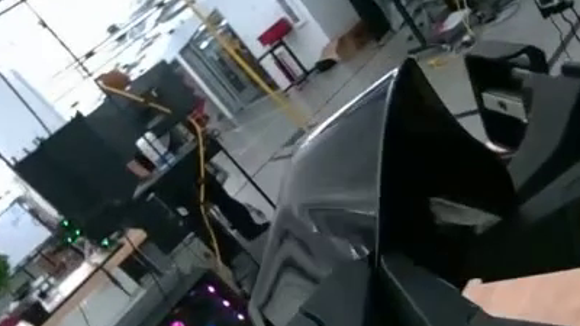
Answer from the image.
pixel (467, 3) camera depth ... 4.58 meters.
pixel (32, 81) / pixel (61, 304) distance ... 1.89 meters.
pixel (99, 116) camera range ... 2.85 meters.
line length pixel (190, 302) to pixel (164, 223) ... 0.68 meters.
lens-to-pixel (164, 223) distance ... 3.07 meters.
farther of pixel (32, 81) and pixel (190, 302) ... Pixel (32, 81).
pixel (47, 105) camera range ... 3.63 meters.
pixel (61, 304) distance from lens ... 2.48 meters.
